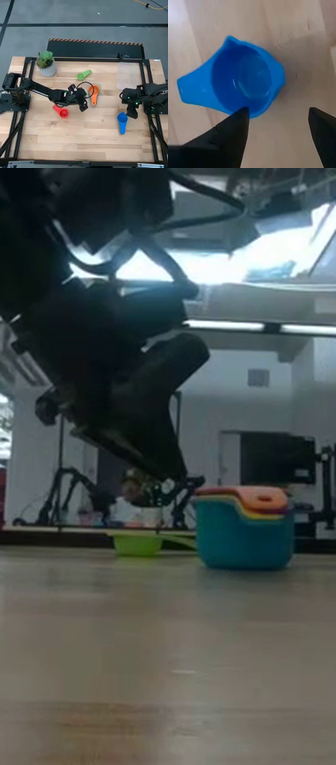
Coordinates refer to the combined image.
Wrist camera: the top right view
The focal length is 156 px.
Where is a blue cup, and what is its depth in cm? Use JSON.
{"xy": [241, 82], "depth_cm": 15.0}
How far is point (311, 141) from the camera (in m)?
0.14
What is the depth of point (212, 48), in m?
0.17
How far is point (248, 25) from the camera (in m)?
0.15
